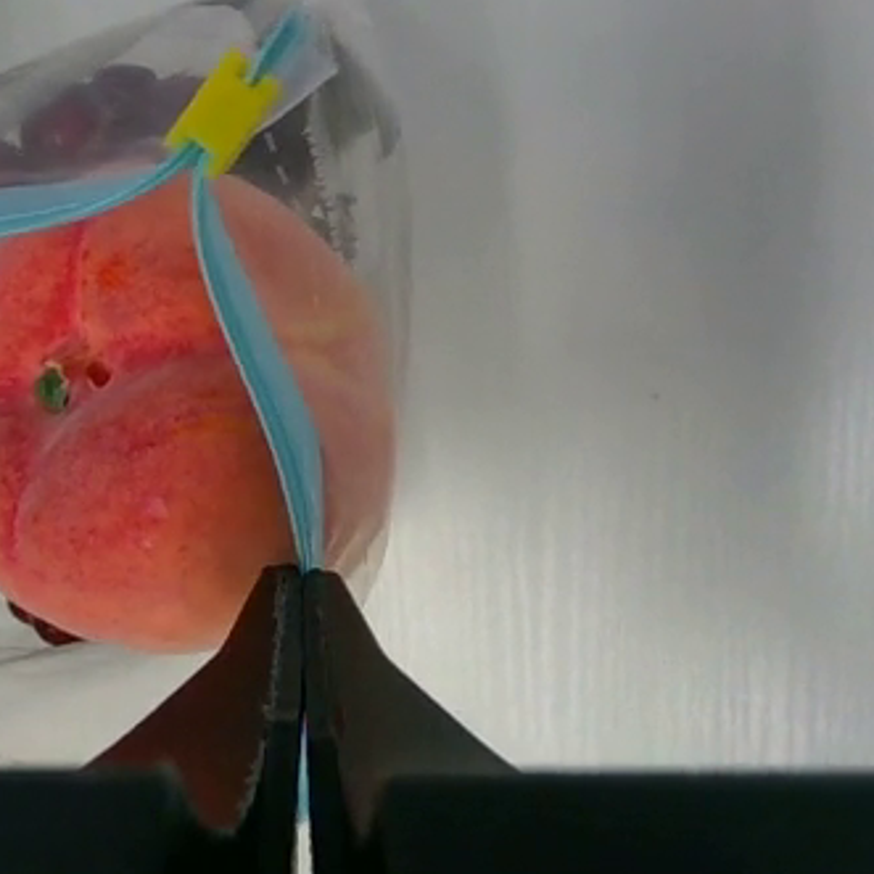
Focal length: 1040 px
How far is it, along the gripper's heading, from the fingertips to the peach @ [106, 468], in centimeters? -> 1.7 centimeters
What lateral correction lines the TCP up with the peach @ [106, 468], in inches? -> 1.1 inches to the left
